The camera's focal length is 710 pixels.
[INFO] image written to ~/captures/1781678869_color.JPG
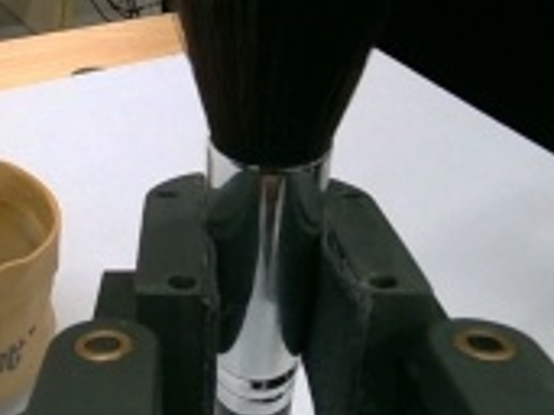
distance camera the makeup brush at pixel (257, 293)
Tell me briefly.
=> Roughly 3.5 in from the viewpoint.
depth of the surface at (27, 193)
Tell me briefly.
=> The camera is 10.3 in from the surface at (27, 193).
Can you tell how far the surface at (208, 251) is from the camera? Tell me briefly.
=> Roughly 3.3 in.
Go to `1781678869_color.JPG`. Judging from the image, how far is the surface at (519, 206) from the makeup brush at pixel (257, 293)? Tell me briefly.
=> Roughly 17.4 in in a straight line.
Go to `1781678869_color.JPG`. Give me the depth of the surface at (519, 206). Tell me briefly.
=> Maybe 19.7 in.
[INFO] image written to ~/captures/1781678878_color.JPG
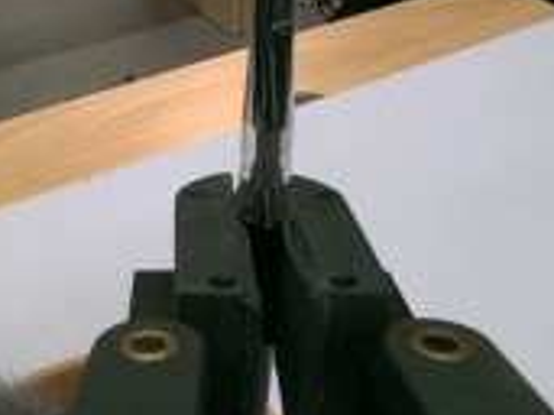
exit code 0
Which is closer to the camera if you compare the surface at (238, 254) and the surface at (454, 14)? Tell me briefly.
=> It's the surface at (238, 254).
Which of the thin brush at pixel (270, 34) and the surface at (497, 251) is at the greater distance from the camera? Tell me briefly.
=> The surface at (497, 251) is the more distant one.
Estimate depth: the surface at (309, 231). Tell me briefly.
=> Roughly 3.7 in from the viewpoint.
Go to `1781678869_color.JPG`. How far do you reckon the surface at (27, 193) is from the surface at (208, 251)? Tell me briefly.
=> Somewhere around 7.9 in.
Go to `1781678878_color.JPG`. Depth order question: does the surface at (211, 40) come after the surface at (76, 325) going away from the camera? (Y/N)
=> Y.
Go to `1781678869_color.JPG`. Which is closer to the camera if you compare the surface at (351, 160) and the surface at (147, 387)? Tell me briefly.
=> The surface at (147, 387) is nearer.
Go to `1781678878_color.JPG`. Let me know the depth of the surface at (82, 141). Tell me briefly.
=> It's 14.9 in away.
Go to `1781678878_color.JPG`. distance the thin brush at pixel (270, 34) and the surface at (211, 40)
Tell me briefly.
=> Roughly 65.4 in in a straight line.
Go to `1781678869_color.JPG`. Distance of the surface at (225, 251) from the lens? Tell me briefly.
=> Maybe 3.4 in.
